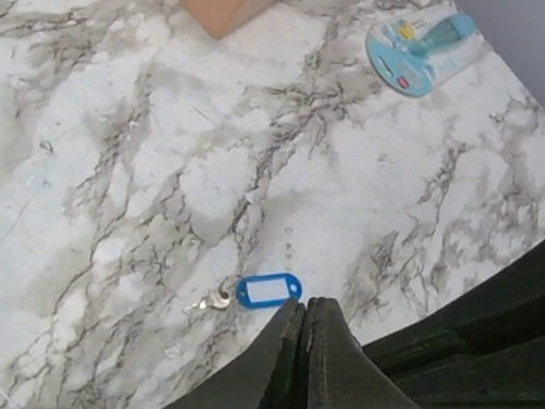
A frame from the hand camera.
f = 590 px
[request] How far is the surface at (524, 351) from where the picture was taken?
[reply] Approximately 13.4 centimeters
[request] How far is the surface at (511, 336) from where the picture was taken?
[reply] Approximately 14.6 centimeters
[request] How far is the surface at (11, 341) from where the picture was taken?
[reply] Approximately 32.2 centimeters
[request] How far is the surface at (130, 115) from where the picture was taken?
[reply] Approximately 40.6 centimeters
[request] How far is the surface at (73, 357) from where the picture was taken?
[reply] Approximately 33.2 centimeters
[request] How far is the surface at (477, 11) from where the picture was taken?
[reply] Approximately 66.5 centimeters
